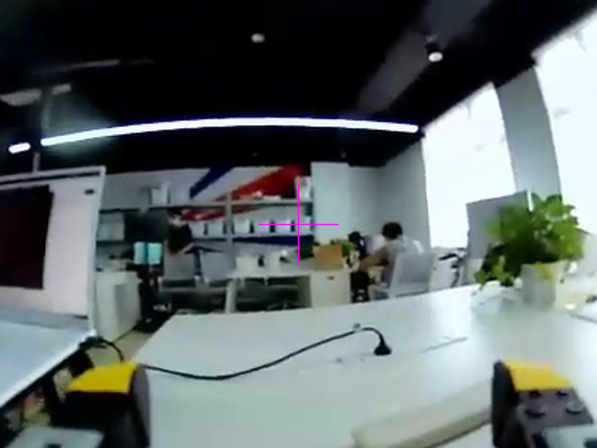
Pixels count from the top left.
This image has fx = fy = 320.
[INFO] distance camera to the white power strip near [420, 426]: 0.9 feet
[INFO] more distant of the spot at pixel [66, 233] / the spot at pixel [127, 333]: The spot at pixel [127, 333]
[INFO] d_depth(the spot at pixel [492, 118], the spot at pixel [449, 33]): 2.2 feet
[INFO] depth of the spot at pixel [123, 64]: 8.4 feet
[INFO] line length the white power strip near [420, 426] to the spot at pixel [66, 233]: 1.7 feet
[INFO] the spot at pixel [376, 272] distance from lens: 10.6 feet
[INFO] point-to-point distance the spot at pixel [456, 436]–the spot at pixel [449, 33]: 9.9 feet
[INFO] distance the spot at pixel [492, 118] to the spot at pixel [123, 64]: 13.2 feet
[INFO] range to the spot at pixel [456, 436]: 0.9 feet
